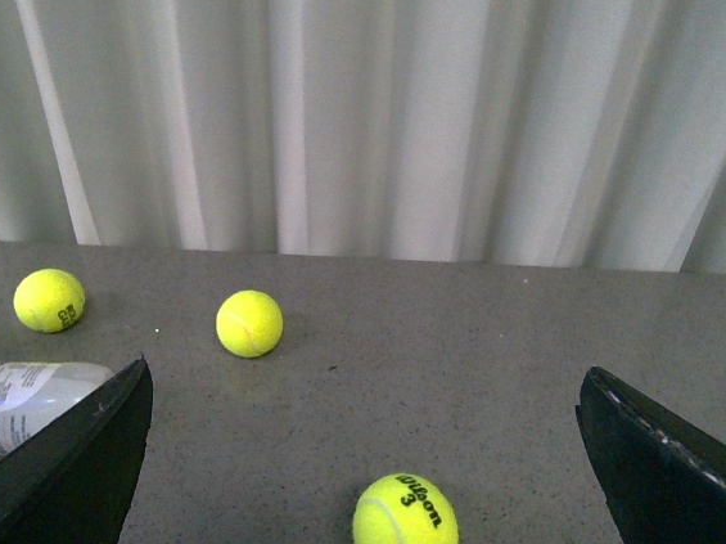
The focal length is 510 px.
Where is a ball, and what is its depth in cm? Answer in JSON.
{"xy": [405, 524], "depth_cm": 30.6}
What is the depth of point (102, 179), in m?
0.687
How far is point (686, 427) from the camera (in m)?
0.080
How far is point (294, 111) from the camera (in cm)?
61.7
